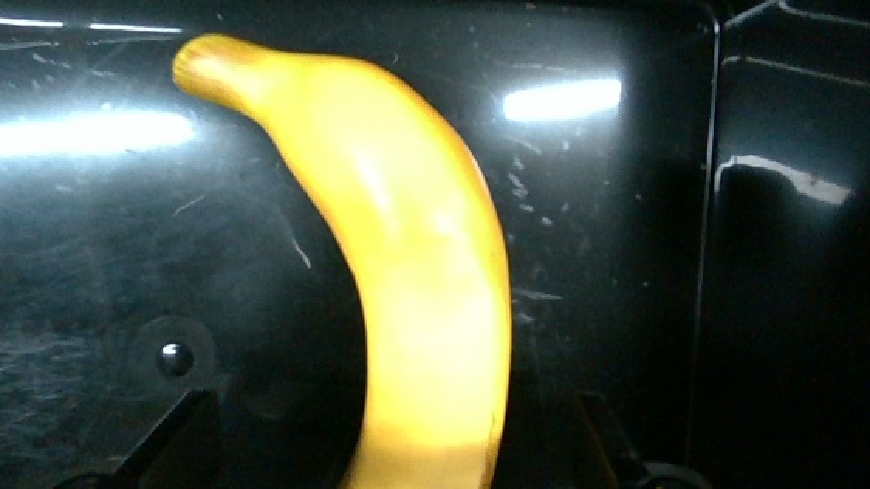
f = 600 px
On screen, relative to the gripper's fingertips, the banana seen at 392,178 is higher.
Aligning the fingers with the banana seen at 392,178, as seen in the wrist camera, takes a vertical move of 2.8 inches up.
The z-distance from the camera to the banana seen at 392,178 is 5.0 inches.
